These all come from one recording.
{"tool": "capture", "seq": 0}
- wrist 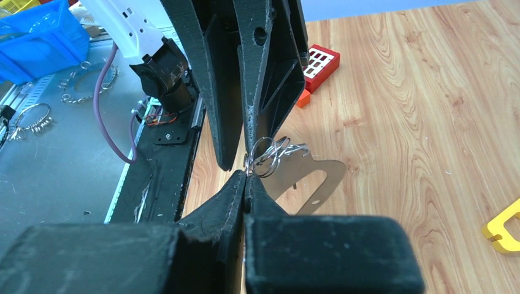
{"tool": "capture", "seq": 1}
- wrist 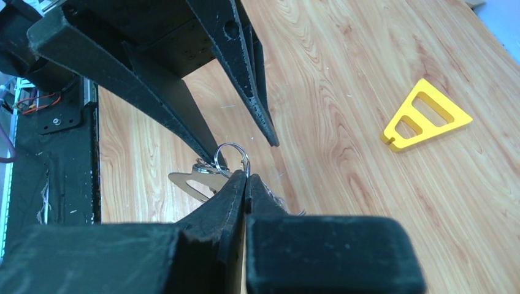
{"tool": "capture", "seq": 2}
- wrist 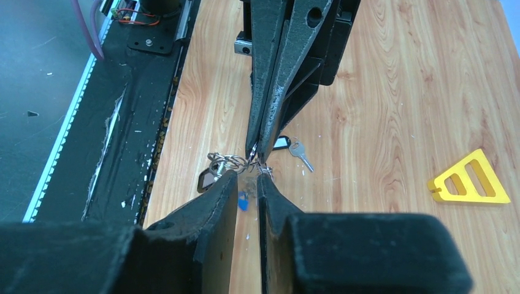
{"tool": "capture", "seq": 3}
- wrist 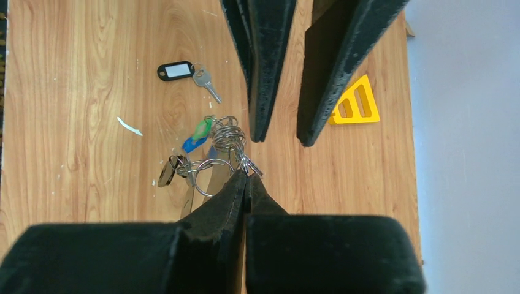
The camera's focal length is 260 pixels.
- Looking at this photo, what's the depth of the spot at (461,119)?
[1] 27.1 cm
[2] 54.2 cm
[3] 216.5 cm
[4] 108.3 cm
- 2
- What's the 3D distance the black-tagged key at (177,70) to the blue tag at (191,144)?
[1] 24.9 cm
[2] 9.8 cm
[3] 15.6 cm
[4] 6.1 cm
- 2
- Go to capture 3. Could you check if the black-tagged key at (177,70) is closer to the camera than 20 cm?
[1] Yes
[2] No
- 2
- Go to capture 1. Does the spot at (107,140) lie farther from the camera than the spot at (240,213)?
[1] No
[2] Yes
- 2
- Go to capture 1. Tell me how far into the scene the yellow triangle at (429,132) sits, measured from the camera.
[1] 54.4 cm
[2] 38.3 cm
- 2
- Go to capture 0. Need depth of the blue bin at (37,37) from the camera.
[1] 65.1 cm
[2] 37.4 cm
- 1
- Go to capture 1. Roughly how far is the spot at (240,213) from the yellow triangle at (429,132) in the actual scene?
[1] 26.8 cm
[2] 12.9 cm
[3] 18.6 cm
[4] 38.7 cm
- 4
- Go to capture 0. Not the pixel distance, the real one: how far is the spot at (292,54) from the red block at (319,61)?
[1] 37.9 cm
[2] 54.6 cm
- 1
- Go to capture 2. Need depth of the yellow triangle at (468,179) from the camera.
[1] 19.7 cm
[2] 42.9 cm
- 2
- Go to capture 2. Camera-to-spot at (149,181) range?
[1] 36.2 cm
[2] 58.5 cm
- 1
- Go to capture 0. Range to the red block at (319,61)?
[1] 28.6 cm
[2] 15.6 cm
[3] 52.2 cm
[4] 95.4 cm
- 3
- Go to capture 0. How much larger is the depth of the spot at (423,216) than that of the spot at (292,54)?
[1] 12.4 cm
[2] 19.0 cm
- 2
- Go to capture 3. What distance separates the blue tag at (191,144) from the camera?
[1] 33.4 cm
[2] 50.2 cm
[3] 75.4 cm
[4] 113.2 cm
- 1
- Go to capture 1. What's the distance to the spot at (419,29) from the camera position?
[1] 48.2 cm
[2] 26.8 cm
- 1
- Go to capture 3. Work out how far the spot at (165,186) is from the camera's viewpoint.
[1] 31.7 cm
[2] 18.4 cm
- 1
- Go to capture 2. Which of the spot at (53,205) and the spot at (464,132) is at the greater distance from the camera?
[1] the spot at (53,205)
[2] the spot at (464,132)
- 2
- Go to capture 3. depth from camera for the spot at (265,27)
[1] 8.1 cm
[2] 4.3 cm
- 1
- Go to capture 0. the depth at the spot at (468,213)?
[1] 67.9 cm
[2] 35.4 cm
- 2
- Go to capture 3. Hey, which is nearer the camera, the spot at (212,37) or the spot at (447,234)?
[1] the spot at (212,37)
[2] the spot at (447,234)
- 1
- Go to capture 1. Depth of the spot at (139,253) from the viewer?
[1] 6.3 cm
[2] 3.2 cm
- 2
